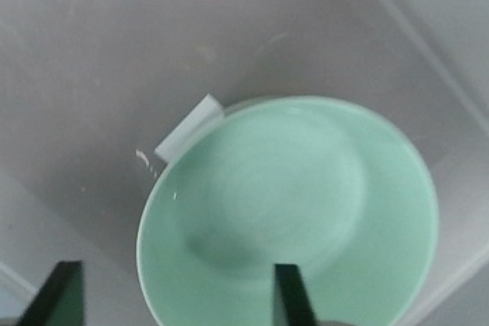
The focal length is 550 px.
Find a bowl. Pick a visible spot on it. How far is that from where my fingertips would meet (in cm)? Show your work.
Where the fingertips would meet: at (178, 289), depth ≈ 16.4 cm
Bowl: at (290, 225), depth ≈ 26.3 cm
Ahead = object depth - fingertip depth = 26.3 - 16.4 = 9.9 cm
Right of the fingertips ≈ 4.8 cm
Down from the fingertips ≈ 0.6 cm
Straight-line distance = sqrt(ahead^2 + right^2 + down^2) = sqrt(9.9^2 + 4.8^2 + 0.6^2) = 11.0 cm
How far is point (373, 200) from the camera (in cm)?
25.4
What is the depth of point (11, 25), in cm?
22.2
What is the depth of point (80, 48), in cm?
22.8
